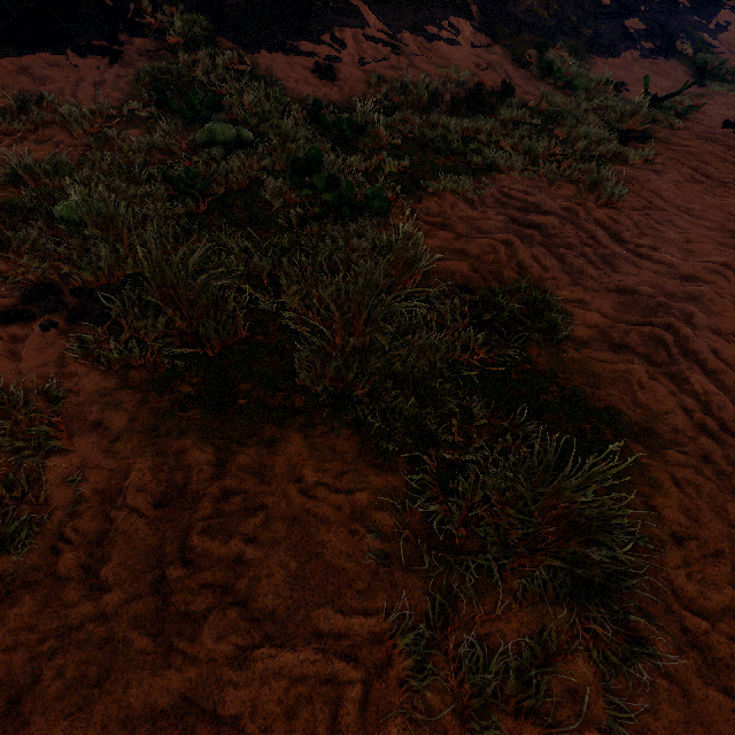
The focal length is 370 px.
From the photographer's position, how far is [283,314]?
90.7 inches

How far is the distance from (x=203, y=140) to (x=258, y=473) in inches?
151

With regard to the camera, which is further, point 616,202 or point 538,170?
point 538,170

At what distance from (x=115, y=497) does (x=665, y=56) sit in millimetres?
15943

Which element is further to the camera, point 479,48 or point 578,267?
point 479,48

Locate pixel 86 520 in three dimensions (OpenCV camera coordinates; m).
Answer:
(-1.12, 0.61, 1.47)

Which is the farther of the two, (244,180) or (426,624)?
(244,180)

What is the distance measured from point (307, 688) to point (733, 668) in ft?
4.97

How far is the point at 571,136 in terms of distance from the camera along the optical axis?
543 centimetres

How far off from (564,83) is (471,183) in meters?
6.02

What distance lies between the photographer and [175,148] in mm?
3963

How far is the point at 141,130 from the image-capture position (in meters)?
4.21

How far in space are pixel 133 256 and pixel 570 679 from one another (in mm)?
3276

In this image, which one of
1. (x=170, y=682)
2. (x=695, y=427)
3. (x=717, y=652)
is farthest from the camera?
(x=695, y=427)

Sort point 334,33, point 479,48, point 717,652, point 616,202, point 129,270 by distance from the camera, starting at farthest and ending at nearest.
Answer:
1. point 479,48
2. point 334,33
3. point 616,202
4. point 129,270
5. point 717,652

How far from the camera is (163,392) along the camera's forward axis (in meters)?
1.93

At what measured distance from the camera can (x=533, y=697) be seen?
116cm

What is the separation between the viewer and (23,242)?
2.61 m

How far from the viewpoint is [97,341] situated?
2088 millimetres

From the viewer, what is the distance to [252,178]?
3777mm

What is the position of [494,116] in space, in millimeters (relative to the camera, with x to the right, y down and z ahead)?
(2022, -3998, 5855)

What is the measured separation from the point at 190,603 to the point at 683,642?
1821mm

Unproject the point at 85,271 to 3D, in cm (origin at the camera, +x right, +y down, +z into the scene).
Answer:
(-186, -63, 243)
